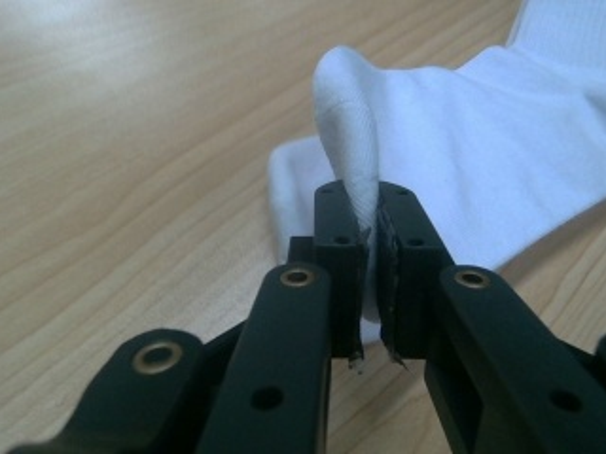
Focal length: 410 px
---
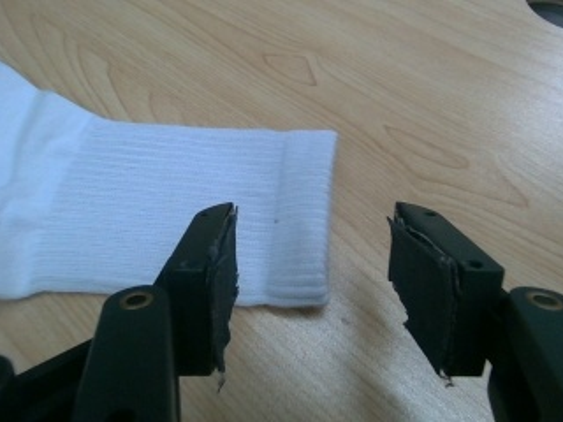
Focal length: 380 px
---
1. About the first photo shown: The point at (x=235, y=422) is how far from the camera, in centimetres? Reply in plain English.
The camera is separated from the point at (x=235, y=422) by 4.9 cm.
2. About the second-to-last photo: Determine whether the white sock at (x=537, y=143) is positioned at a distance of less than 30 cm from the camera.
yep
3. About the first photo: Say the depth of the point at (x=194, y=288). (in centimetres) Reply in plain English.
The distance between the lens and the point at (x=194, y=288) is 14.3 cm.
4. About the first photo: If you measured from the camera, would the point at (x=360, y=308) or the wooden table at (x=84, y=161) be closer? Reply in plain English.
The point at (x=360, y=308) and the wooden table at (x=84, y=161) differ in depth, and the closer of them is the point at (x=360, y=308).
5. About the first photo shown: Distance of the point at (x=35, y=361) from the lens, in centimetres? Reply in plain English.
From where the picture was taken, the point at (x=35, y=361) is about 13.2 cm away.
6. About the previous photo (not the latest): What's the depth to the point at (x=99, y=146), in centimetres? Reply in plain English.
The camera sees the point at (x=99, y=146) at a depth of 17.4 cm.
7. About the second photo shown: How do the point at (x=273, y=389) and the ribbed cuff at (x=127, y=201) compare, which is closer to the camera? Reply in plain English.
Depth-wise, of the point at (x=273, y=389) and the ribbed cuff at (x=127, y=201), the nearer is the point at (x=273, y=389).
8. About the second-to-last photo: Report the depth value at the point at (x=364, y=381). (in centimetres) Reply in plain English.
The distance between the lens and the point at (x=364, y=381) is 12.7 cm.
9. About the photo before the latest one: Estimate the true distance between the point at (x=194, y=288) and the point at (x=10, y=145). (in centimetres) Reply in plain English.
The point at (x=194, y=288) and the point at (x=10, y=145) are 10.2 cm apart.
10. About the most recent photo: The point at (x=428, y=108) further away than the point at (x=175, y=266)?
yep
